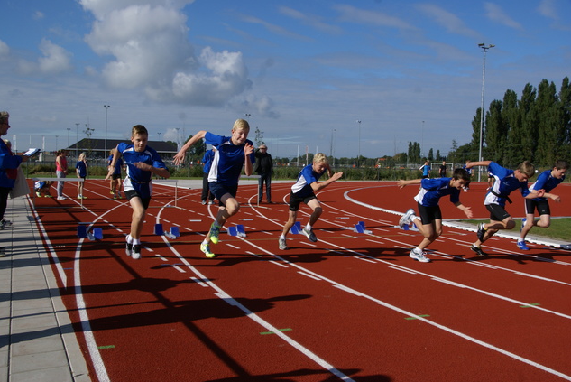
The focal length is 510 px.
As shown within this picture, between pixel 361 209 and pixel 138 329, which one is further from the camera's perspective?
pixel 361 209

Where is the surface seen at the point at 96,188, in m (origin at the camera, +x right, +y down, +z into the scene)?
(-9.64, -0.14, 25.99)

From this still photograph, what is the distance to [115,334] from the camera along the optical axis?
14.5 ft

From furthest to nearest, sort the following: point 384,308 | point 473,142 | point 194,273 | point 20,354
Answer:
point 473,142, point 194,273, point 384,308, point 20,354

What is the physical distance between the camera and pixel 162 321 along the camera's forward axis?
4.83m

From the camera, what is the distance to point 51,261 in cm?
730

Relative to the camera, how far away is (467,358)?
4119 millimetres

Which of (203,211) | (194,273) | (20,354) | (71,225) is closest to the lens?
(20,354)

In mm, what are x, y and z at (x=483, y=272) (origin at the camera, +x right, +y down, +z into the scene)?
(2960, 1217, 7609)

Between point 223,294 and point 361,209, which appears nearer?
point 223,294

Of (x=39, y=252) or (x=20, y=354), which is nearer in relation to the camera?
(x=20, y=354)

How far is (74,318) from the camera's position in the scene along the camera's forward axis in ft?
15.6

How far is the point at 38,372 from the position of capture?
3.55m

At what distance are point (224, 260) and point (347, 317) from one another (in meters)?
3.21

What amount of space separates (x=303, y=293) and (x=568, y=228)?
9.33m

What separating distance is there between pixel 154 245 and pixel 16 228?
3.53 m

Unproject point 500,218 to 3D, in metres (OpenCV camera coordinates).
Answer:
(3.79, 0.49, 8.97)

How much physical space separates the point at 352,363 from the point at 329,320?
1.07m

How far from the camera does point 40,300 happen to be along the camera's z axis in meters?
5.29

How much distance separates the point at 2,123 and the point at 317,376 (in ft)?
19.4

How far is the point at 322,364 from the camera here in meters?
3.91

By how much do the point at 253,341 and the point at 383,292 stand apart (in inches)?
94.2

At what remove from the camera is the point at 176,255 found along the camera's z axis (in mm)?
8227
